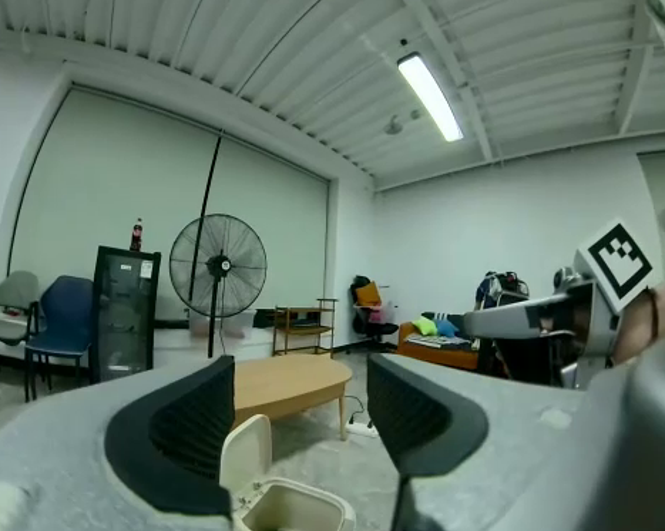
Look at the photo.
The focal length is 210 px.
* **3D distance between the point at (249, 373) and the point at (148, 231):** 5 feet
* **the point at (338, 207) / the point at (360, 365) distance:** 7 feet
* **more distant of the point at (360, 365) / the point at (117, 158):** The point at (360, 365)
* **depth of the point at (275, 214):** 8 feet
